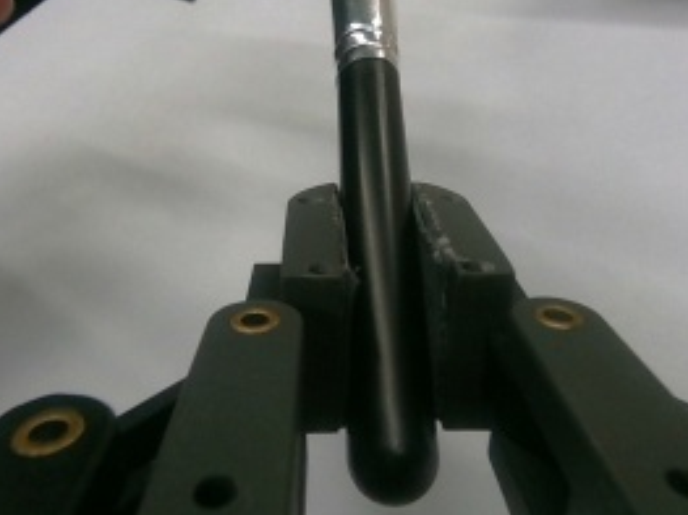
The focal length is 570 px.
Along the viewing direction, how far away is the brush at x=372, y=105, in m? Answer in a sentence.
The brush at x=372, y=105 sits about 0.090 metres away.
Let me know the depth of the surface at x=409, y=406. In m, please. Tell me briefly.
Looks like 0.081 metres.
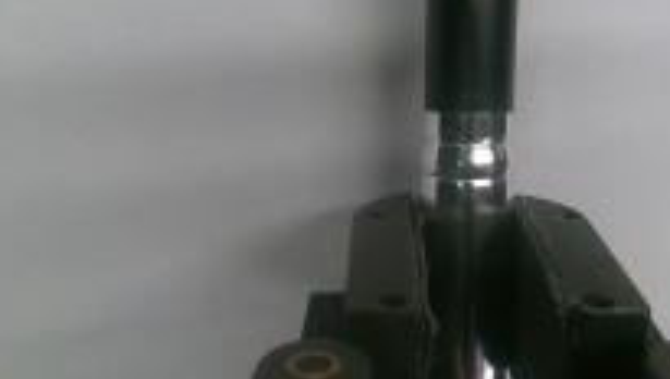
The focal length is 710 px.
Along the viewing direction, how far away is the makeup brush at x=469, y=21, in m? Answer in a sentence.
The makeup brush at x=469, y=21 sits about 0.082 metres away.
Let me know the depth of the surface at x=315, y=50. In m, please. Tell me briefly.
Looks like 0.111 metres.
